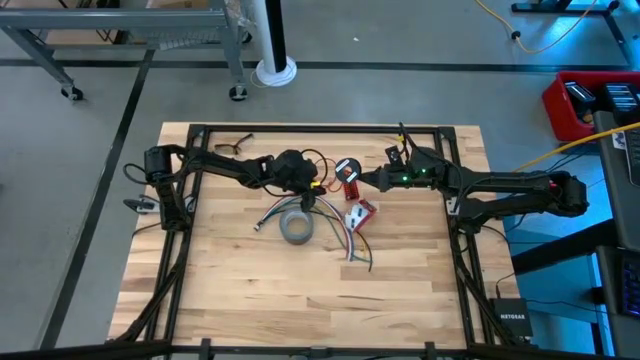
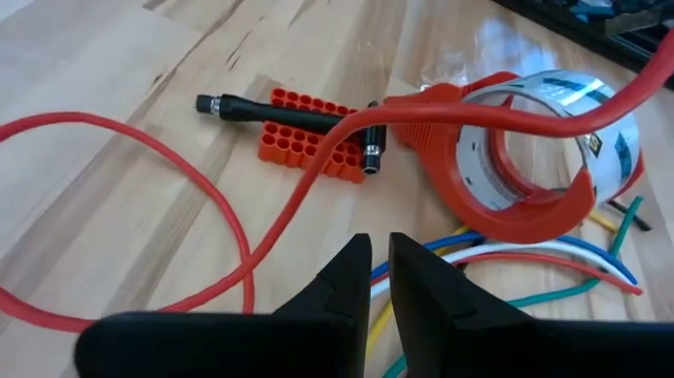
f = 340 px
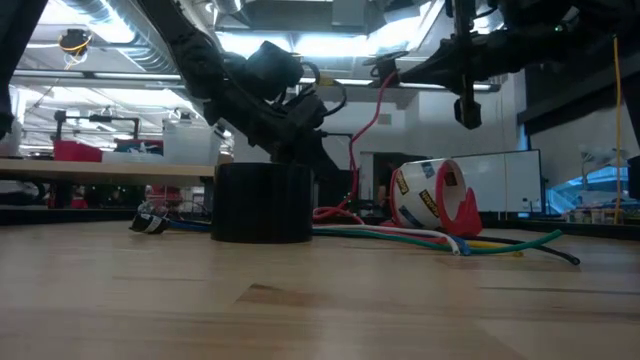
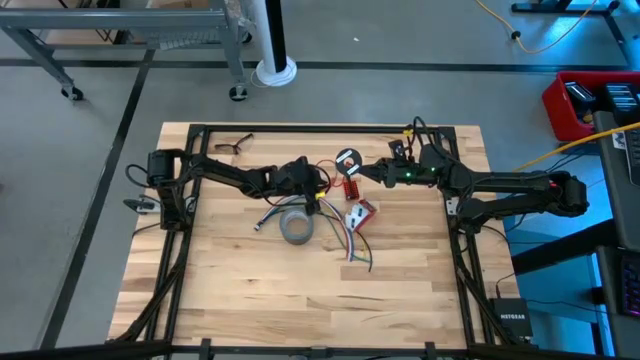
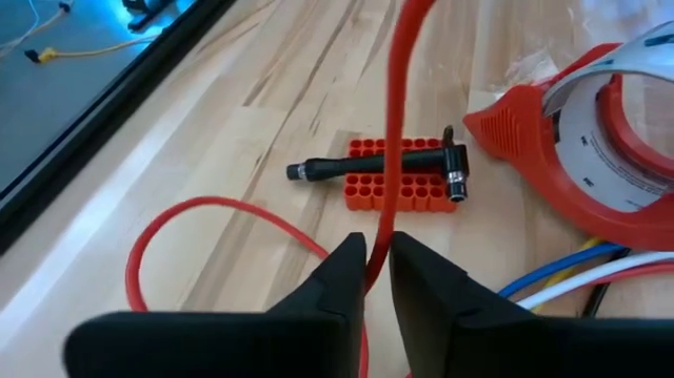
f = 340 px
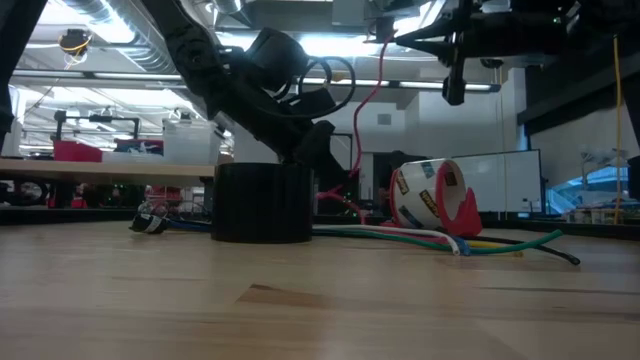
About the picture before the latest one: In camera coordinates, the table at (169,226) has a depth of 21.5cm.
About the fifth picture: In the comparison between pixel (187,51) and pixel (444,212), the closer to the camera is pixel (444,212).
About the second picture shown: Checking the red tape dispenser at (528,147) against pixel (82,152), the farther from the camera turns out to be the red tape dispenser at (528,147).
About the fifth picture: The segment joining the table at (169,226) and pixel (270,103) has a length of 12.3cm.
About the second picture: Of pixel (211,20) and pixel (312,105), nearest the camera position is pixel (312,105).
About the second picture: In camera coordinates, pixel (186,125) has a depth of 18.9cm.
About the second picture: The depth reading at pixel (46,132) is 16.3cm.
